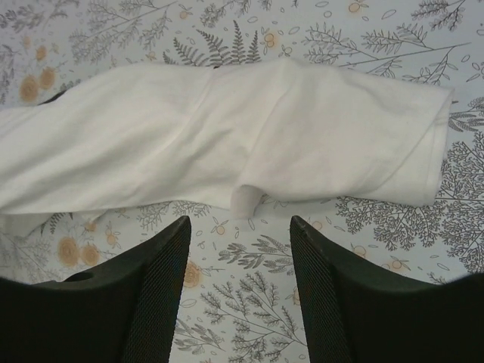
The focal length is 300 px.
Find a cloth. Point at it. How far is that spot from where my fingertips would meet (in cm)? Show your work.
Where the fingertips would meet: pixel (239, 223), depth ≈ 14.9 cm
Cloth: pixel (290, 130), depth ≈ 24.3 cm
Ahead = object depth - fingertip depth = 24.3 - 14.9 = 9.4 cm
Right of the fingertips ≈ 4.0 cm
Down from the fingertips ≈ -6.3 cm
Straight-line distance = sqrt(ahead^2 + right^2 + down^2) = sqrt(9.4^2 + 4.0^2 + (-6.3)^2) = 12.0 cm
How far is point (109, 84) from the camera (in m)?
0.295
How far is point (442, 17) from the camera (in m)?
0.231
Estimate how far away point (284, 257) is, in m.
0.281
